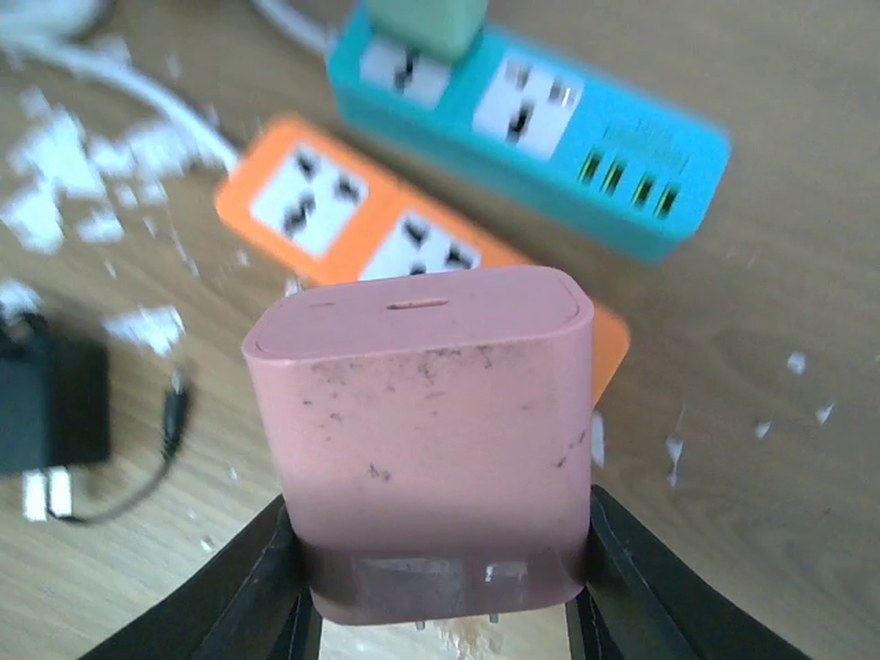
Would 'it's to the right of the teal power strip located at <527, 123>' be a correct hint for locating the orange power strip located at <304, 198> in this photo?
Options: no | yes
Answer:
no
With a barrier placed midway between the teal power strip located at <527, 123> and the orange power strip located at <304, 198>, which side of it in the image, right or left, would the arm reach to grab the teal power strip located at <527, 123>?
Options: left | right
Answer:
right
